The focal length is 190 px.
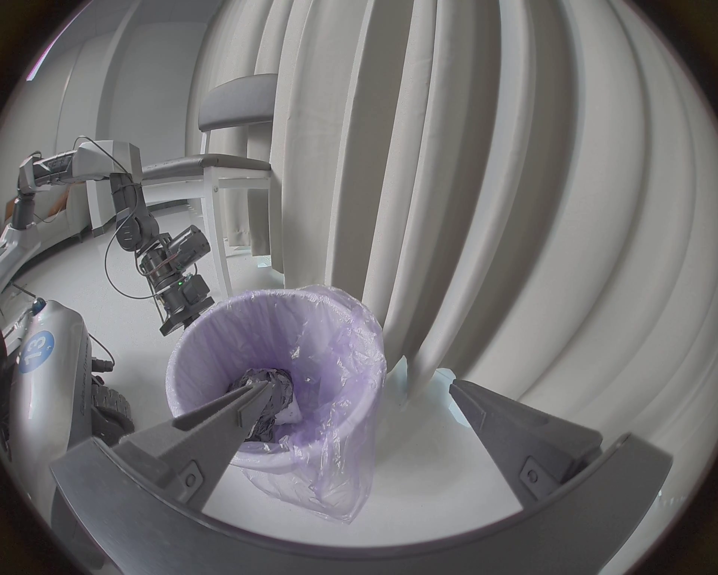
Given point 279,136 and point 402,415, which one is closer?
point 402,415

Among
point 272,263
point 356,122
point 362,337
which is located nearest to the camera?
point 362,337

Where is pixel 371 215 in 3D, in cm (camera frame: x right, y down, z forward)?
(2.4, -13.8, 35.5)

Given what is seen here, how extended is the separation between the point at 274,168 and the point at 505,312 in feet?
2.443

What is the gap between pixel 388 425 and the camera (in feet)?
1.141

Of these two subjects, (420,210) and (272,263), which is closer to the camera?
(420,210)

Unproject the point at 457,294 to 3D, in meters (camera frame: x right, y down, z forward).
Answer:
(0.131, 0.007, 0.240)

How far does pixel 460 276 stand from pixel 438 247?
0.066 m

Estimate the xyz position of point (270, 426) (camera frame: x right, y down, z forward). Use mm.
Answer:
(-133, 206, 239)

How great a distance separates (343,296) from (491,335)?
0.961 feet

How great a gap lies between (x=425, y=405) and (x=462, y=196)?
0.428 metres

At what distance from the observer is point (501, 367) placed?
280 millimetres

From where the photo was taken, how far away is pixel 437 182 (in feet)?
0.728

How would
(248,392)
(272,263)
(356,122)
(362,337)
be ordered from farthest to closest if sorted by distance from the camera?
(272,263), (356,122), (362,337), (248,392)

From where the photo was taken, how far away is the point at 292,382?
292 millimetres

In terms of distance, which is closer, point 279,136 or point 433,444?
point 433,444

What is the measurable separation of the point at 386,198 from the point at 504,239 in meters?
0.203

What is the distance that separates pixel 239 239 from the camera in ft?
2.957

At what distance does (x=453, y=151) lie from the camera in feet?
0.676

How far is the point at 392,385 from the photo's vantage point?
1.420 ft

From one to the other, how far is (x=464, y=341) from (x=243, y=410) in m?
0.437

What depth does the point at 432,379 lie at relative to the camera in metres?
0.455

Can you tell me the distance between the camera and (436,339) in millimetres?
282
